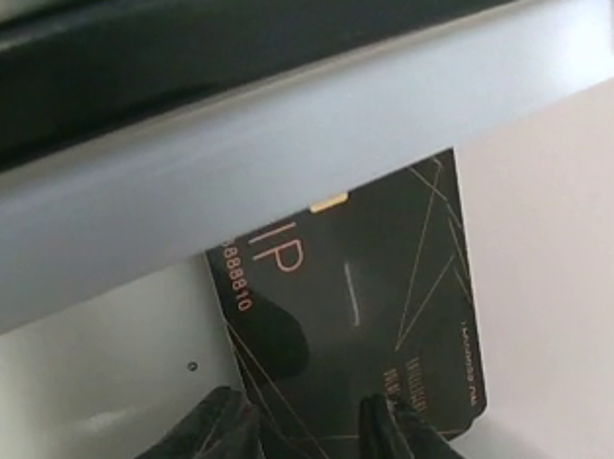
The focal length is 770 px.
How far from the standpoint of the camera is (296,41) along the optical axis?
0.07 m

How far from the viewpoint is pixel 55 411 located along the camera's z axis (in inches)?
5.66

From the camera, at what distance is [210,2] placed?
0.06 metres

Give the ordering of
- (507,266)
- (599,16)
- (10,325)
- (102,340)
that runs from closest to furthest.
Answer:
(10,325) → (599,16) → (102,340) → (507,266)

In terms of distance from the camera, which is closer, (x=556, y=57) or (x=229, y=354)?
(x=556, y=57)

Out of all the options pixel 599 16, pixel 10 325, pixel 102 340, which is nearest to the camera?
pixel 10 325

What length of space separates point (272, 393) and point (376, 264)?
34 mm

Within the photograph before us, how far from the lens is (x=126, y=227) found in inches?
2.49

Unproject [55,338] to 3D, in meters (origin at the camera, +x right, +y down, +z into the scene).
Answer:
(-0.046, 0.020, 0.140)

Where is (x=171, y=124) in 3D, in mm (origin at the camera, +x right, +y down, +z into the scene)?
(-11, -9, 64)

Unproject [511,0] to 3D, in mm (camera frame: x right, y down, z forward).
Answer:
(20, -22, 77)

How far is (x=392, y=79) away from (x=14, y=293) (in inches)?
1.48

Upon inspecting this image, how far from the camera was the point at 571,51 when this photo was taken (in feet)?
0.27

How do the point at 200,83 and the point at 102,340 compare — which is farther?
the point at 102,340

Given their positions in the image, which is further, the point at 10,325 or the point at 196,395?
the point at 196,395

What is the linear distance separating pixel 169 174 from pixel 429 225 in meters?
0.10

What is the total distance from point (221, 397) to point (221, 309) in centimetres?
2.4

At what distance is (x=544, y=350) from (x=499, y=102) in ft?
0.44

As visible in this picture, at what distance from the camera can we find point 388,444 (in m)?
0.10

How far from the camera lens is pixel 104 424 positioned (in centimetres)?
14.9

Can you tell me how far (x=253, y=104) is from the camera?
67 mm

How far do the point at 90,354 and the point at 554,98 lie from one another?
99 millimetres

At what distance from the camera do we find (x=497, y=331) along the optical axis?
0.603 ft
